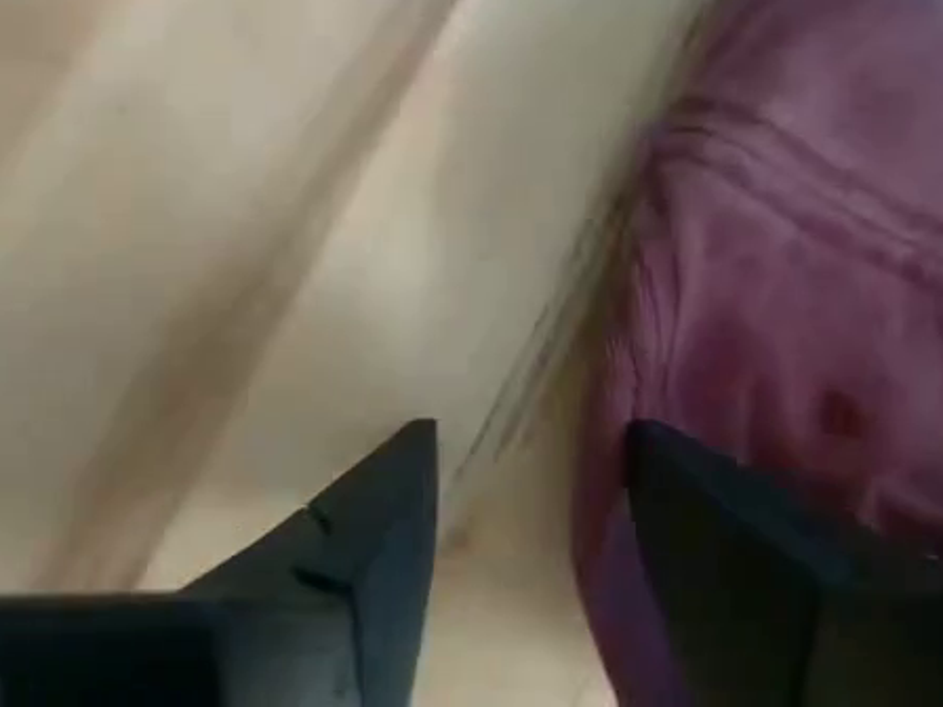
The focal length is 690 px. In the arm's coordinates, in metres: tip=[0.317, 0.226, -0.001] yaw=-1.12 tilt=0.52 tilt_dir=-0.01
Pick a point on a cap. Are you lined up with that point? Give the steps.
Cap: at (849, 287)
Going straight down, the gripper lands at: (531, 442)
Error right in the image ≈ 0.056 m
Error up in the image ≈ 0.026 m
Image right, in the arm's axes = (cos(yaw), sin(yaw)) = (cos(-1.12), sin(-1.12)) = (0.436, -0.900)
Image up, in the arm's axes = (-sin(yaw), cos(yaw)) = (0.900, 0.436)
Move = error right × image right + error up × image up = 0.056 × (0.436, -0.900) + 0.026 × (0.900, 0.436) = (0.048, -0.039) m
Target = tip + move = (0.317, 0.226) + (0.048, -0.039) = (0.365, 0.187) m
Length of the move = √(0.048² + (-0.039)²) = 0.062 m
Lined up (within 0.02 m)? 0.062 ≥ 0.02, so no
